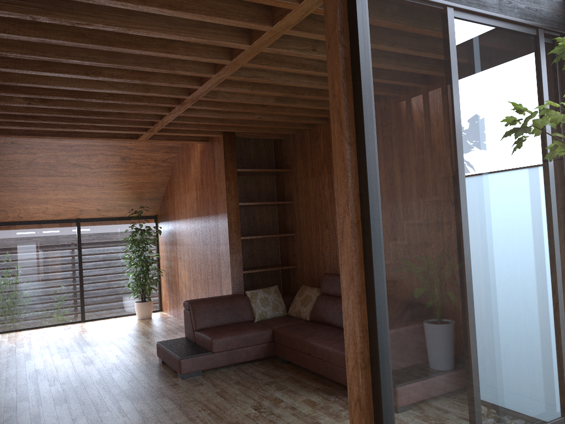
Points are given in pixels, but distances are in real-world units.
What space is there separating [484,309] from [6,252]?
278 inches

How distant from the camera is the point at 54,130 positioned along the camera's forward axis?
495cm

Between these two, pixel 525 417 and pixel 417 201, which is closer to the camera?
pixel 525 417

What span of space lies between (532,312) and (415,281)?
48cm

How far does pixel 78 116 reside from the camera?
4.16 metres

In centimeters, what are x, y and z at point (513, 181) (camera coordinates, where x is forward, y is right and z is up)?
(146, 67, 10)

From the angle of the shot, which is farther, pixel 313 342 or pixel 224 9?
pixel 313 342

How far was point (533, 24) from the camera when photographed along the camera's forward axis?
139 cm

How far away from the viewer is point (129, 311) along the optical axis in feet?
25.2

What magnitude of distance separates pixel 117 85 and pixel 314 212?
256cm

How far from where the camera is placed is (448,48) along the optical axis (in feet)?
5.45

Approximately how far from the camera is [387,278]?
1982 mm

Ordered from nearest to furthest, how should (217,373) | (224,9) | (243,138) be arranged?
(224,9) < (217,373) < (243,138)

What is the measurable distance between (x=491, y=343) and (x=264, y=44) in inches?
79.3

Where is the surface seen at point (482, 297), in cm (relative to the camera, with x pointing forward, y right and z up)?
(158, 62, -27)

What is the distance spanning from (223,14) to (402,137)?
3.85 feet

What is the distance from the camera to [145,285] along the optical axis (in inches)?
287

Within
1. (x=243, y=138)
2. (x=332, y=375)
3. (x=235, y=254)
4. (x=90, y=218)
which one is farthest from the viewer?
(x=90, y=218)

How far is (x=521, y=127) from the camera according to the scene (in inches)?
56.5

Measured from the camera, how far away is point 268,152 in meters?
6.11

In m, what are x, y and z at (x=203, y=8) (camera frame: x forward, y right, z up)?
(2.38, -0.42, 1.00)

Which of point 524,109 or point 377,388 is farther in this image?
point 377,388

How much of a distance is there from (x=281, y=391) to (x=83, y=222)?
494cm
